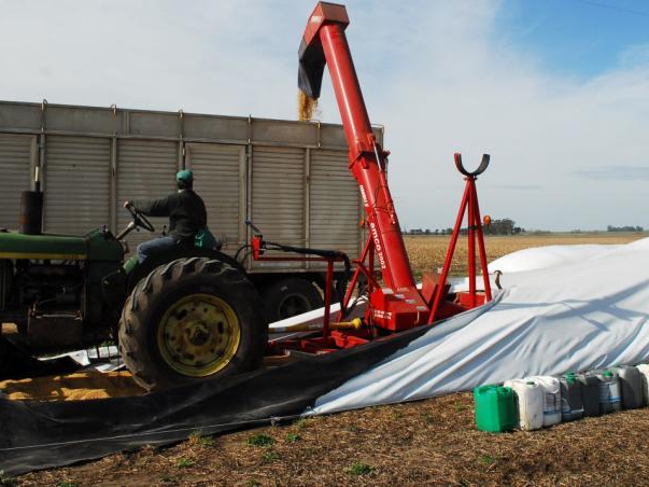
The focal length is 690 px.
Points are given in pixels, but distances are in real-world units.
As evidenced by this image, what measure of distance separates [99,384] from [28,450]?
1.84 metres

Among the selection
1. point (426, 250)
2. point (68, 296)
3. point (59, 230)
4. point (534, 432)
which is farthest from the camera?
point (426, 250)

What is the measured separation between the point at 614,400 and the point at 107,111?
7.59 meters

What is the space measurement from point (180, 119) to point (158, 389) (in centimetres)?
566

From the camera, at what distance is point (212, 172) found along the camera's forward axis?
1024cm

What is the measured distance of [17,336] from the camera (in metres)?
6.64

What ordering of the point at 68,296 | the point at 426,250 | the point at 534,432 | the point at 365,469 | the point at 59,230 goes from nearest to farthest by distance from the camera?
1. the point at 365,469
2. the point at 534,432
3. the point at 68,296
4. the point at 59,230
5. the point at 426,250

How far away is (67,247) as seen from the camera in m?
5.93

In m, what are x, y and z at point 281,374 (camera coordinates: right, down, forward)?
(-0.32, 0.98, 5.20)

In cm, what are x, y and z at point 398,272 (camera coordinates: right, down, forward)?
(76, 29, 698)

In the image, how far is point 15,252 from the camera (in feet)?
19.0

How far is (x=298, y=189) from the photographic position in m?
10.7

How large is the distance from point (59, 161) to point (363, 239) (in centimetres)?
454

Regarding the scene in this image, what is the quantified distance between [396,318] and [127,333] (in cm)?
248

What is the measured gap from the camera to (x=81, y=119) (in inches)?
383

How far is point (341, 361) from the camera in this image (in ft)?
18.0

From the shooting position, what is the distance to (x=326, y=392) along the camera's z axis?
5.40 m

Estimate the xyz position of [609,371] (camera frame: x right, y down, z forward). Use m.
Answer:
(2.37, 1.06, 5.59)

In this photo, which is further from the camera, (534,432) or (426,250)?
(426,250)

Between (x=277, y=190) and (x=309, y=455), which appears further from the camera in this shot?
(x=277, y=190)

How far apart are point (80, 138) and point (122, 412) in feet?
19.9

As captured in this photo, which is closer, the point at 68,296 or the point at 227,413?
the point at 227,413

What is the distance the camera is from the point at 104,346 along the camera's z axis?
349 inches
